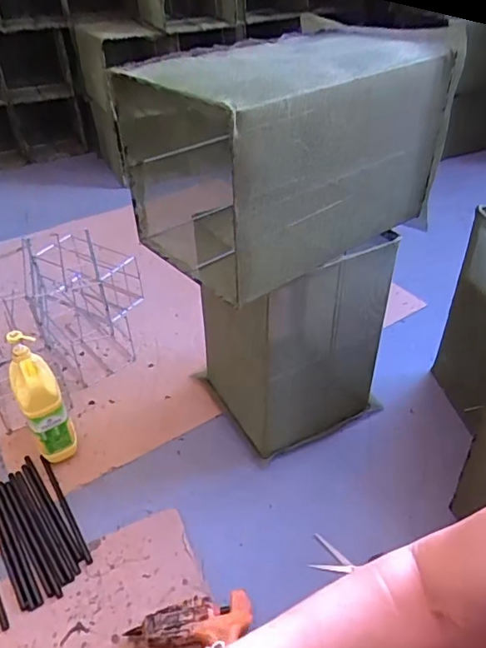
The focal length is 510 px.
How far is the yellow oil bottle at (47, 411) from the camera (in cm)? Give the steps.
Endpoints: (18, 346), (66, 460)
Actual size ≈ 23.9 cm
Size in the image = √((66 − 18)² + (460 − 346)²) = 124 px
Depth = focal length × actual size ÷ size in the image = 510 × 23.9 ÷ 124 = 98.3 cm
